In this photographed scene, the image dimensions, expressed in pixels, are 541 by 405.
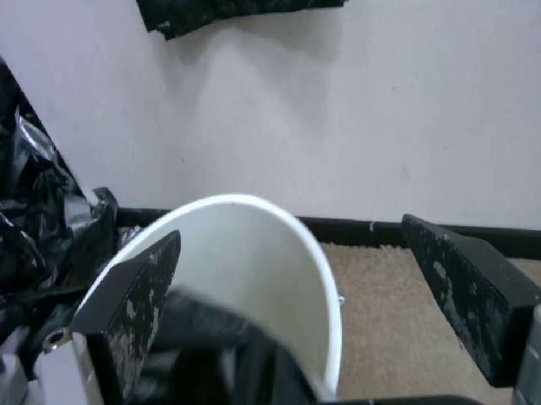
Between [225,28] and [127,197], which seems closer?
[225,28]

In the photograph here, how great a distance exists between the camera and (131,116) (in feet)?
1.992

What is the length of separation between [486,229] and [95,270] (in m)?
0.866

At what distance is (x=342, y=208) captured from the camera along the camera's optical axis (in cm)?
61.9

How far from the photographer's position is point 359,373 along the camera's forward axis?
0.462m

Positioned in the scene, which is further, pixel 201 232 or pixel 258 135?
pixel 258 135

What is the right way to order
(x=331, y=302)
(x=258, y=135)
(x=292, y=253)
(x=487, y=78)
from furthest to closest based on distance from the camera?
(x=258, y=135), (x=487, y=78), (x=292, y=253), (x=331, y=302)

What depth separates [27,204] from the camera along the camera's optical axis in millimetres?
676

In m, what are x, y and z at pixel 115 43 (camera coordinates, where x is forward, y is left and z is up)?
(0.521, 0.292, 0.232)

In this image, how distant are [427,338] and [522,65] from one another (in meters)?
0.346

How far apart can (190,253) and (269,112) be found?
262 millimetres

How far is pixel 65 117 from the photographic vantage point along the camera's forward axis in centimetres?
65.4

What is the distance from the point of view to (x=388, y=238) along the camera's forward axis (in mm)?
605

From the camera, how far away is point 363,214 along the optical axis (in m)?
0.616

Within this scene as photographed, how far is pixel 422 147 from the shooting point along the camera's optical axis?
498 millimetres

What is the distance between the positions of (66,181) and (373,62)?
2.599 ft

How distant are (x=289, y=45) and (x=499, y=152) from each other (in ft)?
1.270

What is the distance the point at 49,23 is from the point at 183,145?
0.298 m

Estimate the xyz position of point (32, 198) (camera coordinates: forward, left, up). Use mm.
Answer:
(686, 594, 12)

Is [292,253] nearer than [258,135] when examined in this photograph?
Yes

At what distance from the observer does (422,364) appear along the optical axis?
17.43 inches

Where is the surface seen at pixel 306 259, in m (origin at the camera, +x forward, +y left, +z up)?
(0.292, -0.040, -0.044)

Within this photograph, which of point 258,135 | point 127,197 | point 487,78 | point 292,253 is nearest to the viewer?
point 292,253
